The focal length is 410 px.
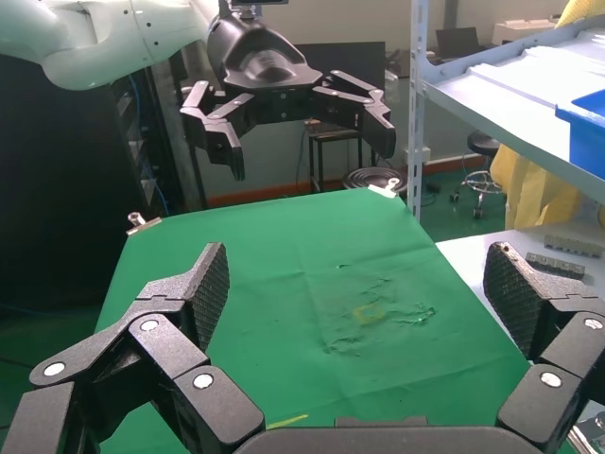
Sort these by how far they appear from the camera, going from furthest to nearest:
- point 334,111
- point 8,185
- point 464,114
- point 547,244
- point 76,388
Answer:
point 8,185
point 547,244
point 464,114
point 334,111
point 76,388

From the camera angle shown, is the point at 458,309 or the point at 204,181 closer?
the point at 458,309

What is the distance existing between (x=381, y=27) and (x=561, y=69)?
6.441 feet

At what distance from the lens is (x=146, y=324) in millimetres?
105

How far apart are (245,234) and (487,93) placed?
52.1 centimetres

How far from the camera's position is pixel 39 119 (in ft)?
5.165

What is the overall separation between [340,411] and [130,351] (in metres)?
0.446

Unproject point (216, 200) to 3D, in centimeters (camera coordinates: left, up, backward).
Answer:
(52.4, 16.0, -260.3)

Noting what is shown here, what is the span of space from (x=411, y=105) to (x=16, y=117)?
1.478 metres

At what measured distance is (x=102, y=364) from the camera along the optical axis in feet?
0.318

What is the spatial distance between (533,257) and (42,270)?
1945 mm

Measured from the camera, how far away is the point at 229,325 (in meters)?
0.639

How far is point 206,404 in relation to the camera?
0.078 metres

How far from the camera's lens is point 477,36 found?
2.444 metres

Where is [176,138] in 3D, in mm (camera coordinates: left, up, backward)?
(680, 480, -2300)

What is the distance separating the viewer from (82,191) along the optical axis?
173.2 cm

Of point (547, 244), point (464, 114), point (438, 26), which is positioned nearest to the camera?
point (464, 114)

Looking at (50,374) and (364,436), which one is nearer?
(364,436)

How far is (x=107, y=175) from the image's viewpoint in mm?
1712

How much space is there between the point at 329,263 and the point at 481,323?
0.917ft

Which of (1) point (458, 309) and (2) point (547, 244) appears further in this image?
(2) point (547, 244)

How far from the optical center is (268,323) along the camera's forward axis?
63.5cm

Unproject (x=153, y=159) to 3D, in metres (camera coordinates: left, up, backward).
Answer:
(0.813, 0.371, -2.335)
